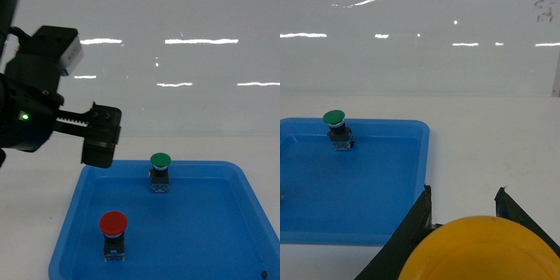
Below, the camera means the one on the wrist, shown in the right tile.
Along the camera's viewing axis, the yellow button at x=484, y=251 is sixty-two millimetres out.
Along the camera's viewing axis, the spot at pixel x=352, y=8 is five hundred sixty-seven millimetres out.
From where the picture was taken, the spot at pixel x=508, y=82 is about six hundred twelve millimetres away.
